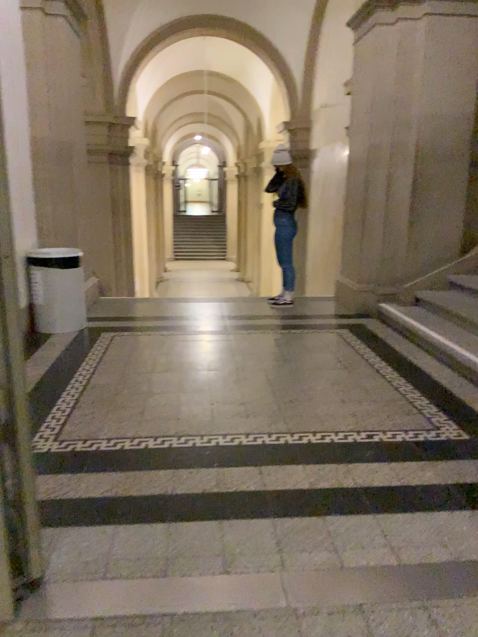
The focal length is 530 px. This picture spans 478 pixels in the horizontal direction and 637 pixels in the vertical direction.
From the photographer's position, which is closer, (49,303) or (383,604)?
(383,604)

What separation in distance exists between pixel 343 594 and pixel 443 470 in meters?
0.96

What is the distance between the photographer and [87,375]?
3.60 m

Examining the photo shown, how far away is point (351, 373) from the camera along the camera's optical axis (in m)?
3.71

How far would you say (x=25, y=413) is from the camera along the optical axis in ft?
5.77

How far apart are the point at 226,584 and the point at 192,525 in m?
0.34

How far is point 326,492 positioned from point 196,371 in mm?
1670

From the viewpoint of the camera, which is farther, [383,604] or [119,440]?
[119,440]

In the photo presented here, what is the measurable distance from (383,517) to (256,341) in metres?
2.53

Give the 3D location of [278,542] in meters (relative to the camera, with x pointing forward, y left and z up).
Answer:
(1.91, -0.15, -0.84)

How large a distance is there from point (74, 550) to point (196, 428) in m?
1.05

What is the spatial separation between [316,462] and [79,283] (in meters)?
3.12

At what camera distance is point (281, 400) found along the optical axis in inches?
126

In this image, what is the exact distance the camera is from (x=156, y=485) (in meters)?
2.27

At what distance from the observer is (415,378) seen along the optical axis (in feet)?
11.8

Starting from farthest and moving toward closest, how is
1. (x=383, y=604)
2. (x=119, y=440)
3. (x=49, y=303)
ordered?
1. (x=49, y=303)
2. (x=119, y=440)
3. (x=383, y=604)

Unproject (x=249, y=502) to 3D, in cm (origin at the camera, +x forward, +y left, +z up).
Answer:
(215, -4, -78)

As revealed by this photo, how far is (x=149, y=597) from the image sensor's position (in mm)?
1640

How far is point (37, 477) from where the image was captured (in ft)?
7.48

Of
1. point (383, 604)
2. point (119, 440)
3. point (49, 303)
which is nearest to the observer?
point (383, 604)

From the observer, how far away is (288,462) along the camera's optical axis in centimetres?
247

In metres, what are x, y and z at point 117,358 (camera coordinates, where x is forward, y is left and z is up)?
(3.98, 0.92, -0.35)
